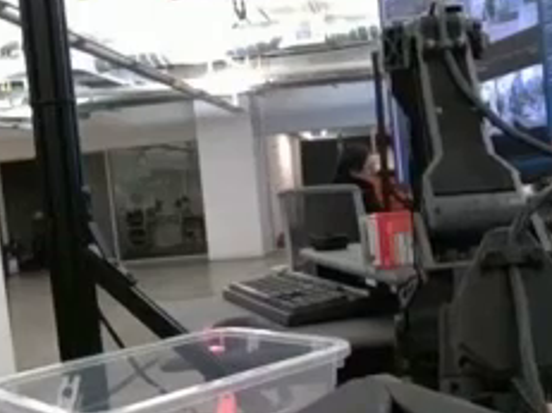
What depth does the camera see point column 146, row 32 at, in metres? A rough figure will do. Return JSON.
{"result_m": 5.3}
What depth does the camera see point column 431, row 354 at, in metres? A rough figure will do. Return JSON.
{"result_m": 0.7}
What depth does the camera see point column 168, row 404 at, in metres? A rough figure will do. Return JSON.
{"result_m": 0.5}
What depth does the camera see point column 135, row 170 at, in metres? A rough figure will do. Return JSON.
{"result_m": 5.3}
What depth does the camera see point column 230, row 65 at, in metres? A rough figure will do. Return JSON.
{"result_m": 5.4}
